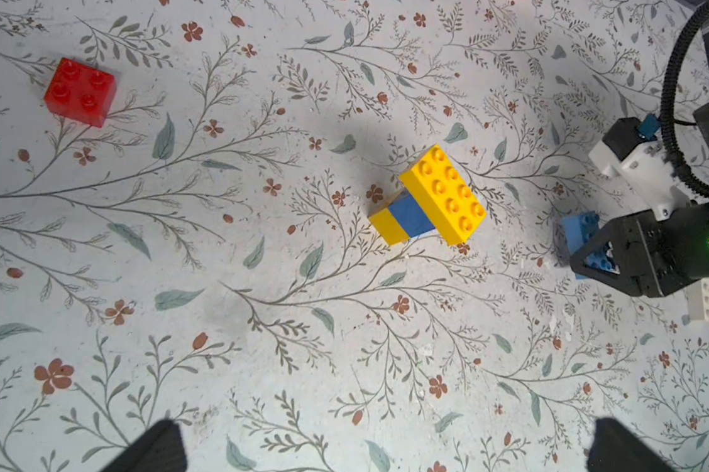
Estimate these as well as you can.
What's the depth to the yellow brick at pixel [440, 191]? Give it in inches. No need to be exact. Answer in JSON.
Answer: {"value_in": 12}
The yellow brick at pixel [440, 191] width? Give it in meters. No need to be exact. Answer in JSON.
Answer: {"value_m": 0.04}
